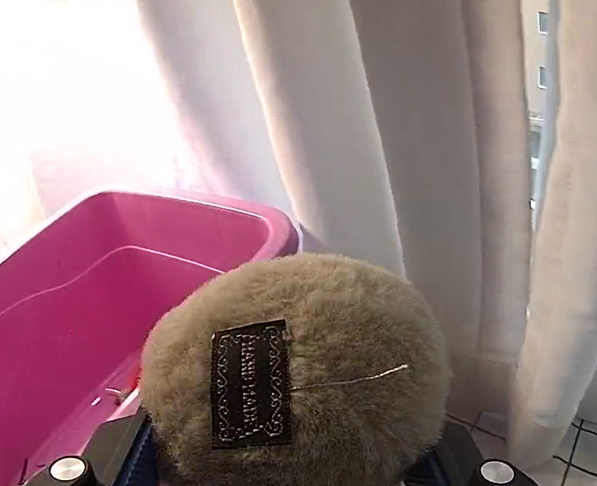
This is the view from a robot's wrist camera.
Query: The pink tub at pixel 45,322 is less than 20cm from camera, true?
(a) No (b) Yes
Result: a
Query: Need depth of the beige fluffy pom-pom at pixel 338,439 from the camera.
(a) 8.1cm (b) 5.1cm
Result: a
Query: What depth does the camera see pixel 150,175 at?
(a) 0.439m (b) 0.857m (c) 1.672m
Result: a
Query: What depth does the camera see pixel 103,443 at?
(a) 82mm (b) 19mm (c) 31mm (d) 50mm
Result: a
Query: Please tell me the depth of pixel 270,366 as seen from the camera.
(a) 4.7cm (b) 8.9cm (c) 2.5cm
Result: b
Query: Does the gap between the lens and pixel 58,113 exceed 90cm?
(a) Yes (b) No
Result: b
